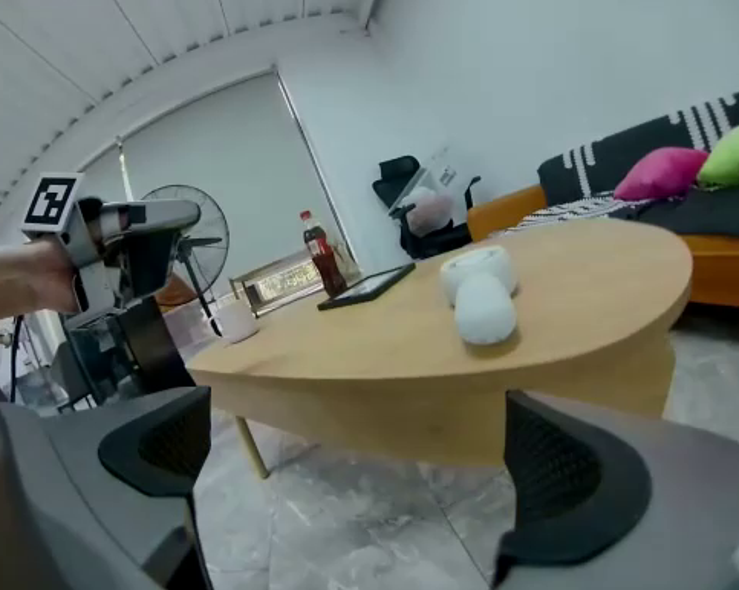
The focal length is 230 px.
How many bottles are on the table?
There is one bottle on the table.

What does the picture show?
A tilted view of a room with a light wooden table holding a bottle, a mug, a dark flat object and a rounded white object, with gripper jaws in front and a sofa behind.

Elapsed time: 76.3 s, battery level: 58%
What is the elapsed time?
The elapsed time is 76.3 s.

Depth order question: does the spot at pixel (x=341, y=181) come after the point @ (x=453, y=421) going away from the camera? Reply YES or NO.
YES.

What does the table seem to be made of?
Light-coloured wood

